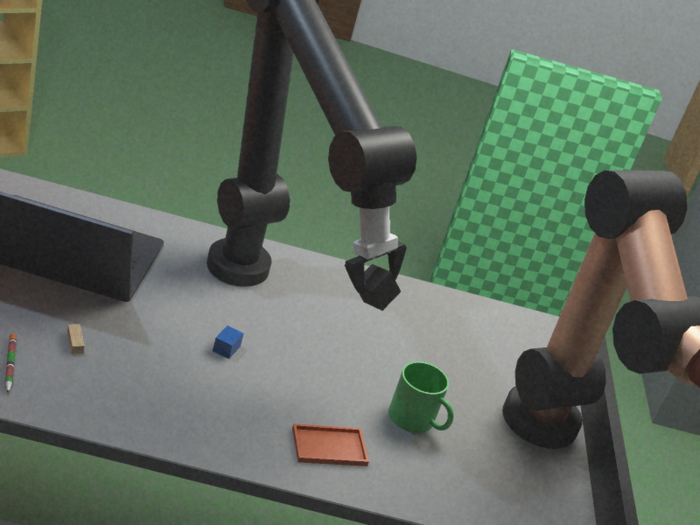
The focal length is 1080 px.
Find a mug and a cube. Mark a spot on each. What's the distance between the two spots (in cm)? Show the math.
Mug: at (417, 403), depth ≈ 179.4 cm
Cube: at (379, 287), depth ≈ 172.3 cm
Difference in the image plane ≈ 20.6 cm
Depth difference = 179.4 - 172.3 = 7.1 cm
Total distance = √(difference in the image plane² + depth difference²) = √(20.6² + 7.1²) = 21.8 cm
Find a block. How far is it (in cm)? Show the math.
Location: (227, 342)
Opposite edges: (221, 354), (234, 329)
Apparent size = √((234 - 221)² + (354 - 329)²) = 28 px
Actual size ≈ 4.9 cm
Distance from the camera = focal length · actual size / apparent size = 1080 · 4.9 / 28 = 189.0 cm
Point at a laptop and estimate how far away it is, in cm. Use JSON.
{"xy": [73, 248], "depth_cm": 183.5}
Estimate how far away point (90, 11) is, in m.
4.64
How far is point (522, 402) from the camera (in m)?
1.92
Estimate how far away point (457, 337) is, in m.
2.09
